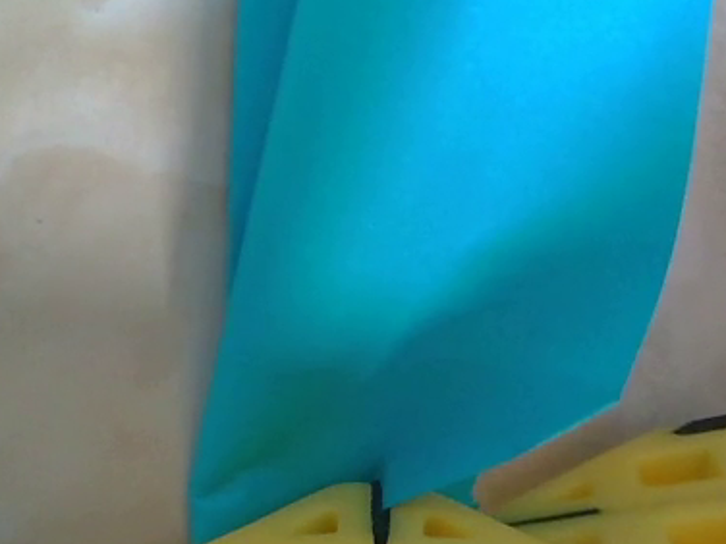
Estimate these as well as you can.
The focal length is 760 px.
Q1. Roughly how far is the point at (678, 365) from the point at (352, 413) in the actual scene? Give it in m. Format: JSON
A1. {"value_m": 0.078}

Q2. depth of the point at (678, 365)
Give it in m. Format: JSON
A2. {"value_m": 0.138}

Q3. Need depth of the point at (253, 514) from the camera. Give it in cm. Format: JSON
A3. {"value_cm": 8.5}

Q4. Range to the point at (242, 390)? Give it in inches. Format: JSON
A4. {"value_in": 3.2}

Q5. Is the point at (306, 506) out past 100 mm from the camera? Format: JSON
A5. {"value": false}

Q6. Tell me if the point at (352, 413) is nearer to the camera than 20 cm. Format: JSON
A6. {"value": true}

